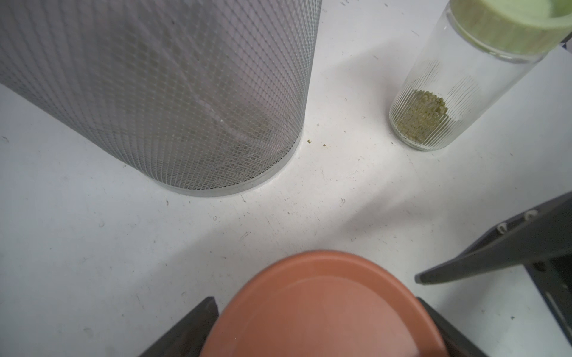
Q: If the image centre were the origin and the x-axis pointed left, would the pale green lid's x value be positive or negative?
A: Negative.
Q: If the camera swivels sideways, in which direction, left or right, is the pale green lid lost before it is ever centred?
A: Left.
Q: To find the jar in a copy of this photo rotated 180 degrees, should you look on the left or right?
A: Left.
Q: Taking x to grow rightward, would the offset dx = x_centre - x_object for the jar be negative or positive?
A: Negative.
